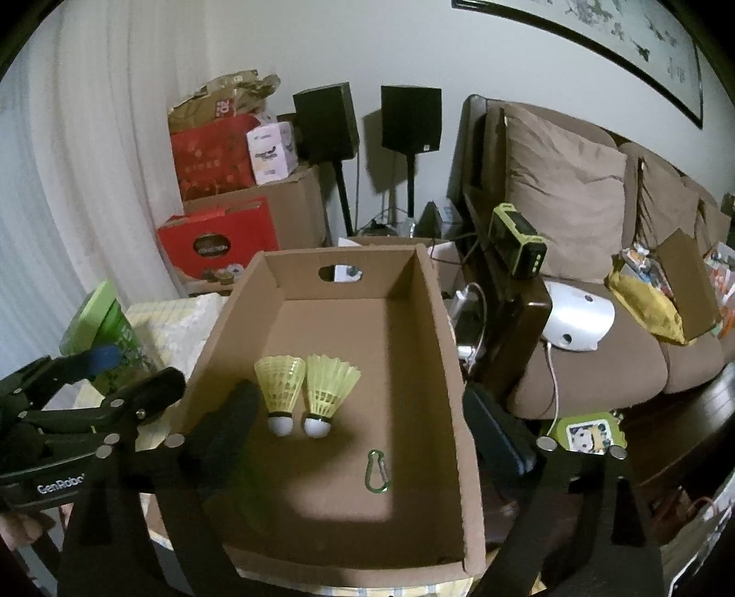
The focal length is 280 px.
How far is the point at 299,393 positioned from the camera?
297 millimetres

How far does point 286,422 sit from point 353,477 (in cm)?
8.7

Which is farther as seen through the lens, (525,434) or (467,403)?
(467,403)

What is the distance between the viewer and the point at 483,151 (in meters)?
0.83

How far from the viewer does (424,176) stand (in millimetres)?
1012

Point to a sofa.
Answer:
[613, 376]

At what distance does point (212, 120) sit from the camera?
0.55 metres

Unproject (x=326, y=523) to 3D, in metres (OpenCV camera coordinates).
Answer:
(-0.030, 0.200, 0.202)

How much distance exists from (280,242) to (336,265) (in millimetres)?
450

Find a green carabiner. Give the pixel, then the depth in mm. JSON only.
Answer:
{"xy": [377, 464], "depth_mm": 246}

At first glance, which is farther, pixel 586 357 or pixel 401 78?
pixel 401 78

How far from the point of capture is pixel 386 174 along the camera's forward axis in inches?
40.00

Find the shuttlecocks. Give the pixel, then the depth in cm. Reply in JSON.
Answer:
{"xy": [324, 390], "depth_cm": 27.2}

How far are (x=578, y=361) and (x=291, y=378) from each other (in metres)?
0.62

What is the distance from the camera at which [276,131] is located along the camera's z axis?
2.020 ft

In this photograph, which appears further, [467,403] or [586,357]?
[586,357]

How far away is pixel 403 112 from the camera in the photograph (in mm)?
699

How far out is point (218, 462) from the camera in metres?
0.07

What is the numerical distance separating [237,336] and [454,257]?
64.3cm

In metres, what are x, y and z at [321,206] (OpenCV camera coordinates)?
(-0.127, -0.324, 0.894)

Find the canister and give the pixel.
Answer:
(104,329)
